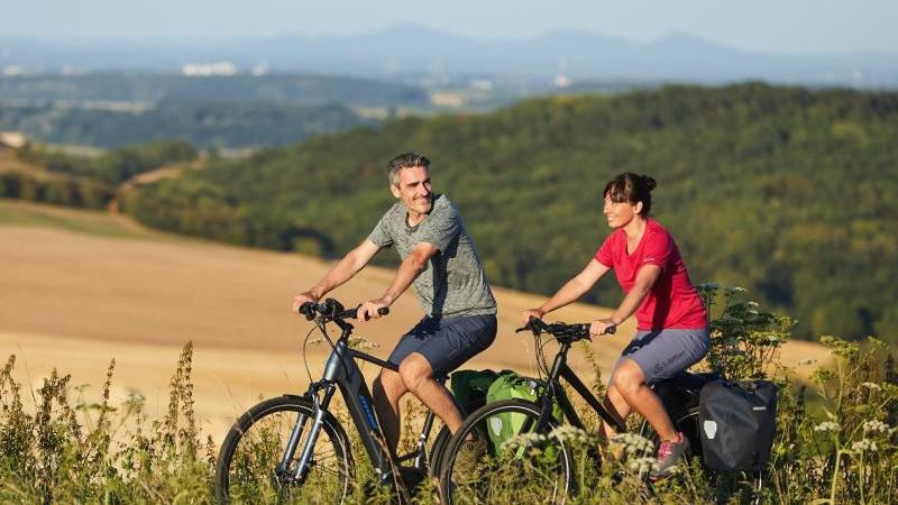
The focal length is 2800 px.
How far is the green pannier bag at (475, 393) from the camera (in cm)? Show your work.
Endpoints: (449, 377), (498, 377)
Actual span: about 22.4 cm
Apparent span = 498 - 449 = 49 px
Distance = focal length * actual span / apparent span = 2800 * 22.4 / 49 = 1280.0 cm
